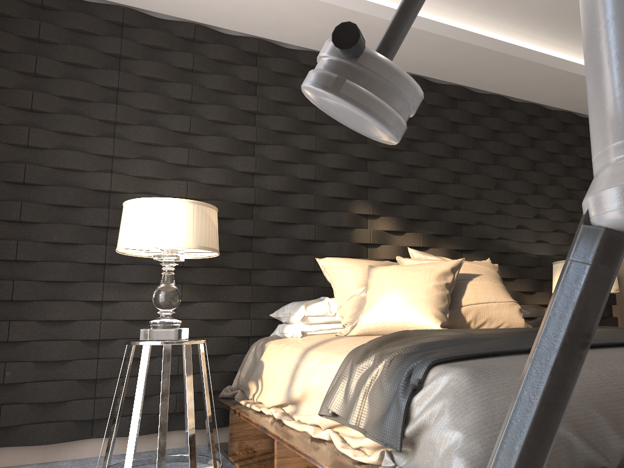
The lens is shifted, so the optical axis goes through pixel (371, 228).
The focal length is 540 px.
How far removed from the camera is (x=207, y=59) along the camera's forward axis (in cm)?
330

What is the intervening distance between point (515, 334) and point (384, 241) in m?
1.78

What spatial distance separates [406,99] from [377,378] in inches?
58.8

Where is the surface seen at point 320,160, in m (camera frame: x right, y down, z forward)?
(-0.34, -0.45, 3.58)

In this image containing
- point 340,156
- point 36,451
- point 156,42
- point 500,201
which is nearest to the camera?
point 36,451

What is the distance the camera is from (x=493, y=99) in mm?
4355

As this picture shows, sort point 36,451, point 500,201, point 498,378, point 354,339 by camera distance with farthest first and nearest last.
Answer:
point 500,201 → point 36,451 → point 354,339 → point 498,378

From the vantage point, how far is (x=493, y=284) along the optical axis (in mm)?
2782

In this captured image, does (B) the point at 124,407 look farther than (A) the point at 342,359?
Yes

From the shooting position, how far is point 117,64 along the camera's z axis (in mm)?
3080

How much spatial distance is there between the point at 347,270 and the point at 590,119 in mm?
2658

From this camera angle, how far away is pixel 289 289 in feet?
11.0

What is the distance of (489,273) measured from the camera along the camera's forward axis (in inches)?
113

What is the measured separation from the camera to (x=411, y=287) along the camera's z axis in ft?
8.23

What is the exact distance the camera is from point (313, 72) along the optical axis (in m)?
0.30

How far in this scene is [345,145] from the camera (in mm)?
3684

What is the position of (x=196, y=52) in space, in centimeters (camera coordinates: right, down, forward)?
(-107, -108, 331)

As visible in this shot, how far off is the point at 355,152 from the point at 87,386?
2121 mm

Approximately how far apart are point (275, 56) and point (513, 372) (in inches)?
109

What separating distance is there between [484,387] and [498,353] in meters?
0.26

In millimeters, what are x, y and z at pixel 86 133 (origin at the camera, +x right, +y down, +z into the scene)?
(-1547, -520, 2919)

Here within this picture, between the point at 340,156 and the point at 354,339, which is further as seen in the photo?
the point at 340,156
